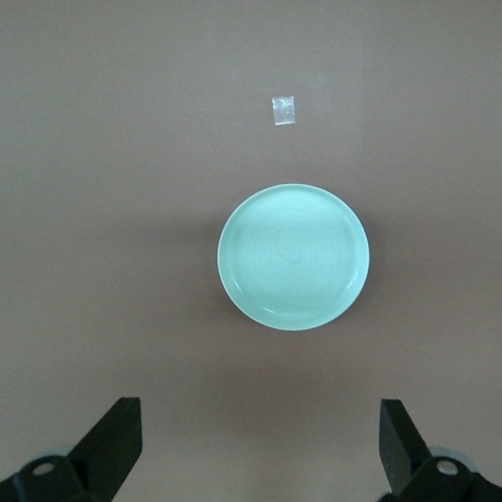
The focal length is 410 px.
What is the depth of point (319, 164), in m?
0.478
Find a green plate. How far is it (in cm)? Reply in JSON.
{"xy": [292, 250], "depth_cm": 50.3}
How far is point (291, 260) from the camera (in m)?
0.507
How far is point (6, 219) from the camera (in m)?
0.488
